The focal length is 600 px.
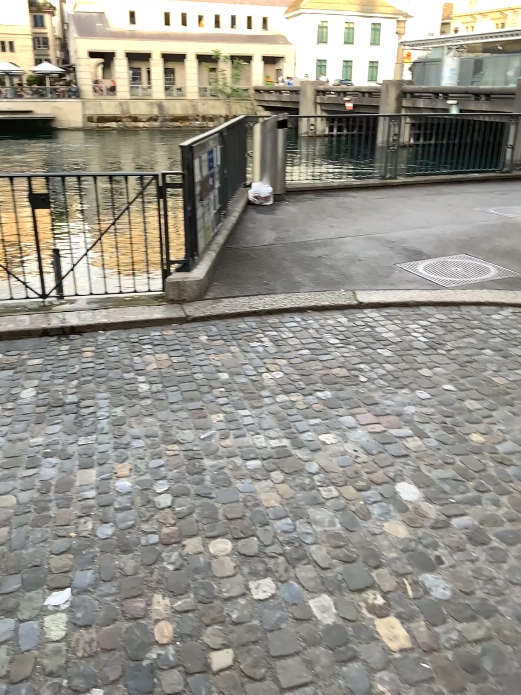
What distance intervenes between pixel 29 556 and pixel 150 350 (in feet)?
6.78

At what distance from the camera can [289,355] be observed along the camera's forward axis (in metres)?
3.96

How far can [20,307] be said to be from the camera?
187 inches

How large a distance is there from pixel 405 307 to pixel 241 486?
2754 mm

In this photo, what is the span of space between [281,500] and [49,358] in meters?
2.17

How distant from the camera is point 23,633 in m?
1.84

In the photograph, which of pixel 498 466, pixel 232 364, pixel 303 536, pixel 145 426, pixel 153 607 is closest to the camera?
pixel 153 607

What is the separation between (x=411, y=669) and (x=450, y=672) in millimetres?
109

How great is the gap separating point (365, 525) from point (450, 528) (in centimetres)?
32

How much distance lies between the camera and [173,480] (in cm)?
263

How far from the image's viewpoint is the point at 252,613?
190 cm

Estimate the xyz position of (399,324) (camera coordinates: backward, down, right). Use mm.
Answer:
(-4493, -170, 1036)

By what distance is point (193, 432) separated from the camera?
9.91 feet

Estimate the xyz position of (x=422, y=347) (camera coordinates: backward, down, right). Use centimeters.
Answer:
(-405, 0, 109)

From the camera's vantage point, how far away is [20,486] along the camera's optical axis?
8.47 ft

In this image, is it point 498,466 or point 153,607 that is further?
point 498,466

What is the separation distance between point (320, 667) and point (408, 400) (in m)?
1.82

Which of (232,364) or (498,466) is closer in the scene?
(498,466)

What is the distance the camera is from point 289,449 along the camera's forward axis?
112 inches

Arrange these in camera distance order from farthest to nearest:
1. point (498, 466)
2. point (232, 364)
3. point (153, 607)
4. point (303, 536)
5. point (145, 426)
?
point (232, 364), point (145, 426), point (498, 466), point (303, 536), point (153, 607)

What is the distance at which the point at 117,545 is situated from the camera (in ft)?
7.31

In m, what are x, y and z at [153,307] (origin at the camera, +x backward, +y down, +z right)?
(-4.86, -0.32, -0.86)

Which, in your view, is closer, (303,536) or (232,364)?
(303,536)
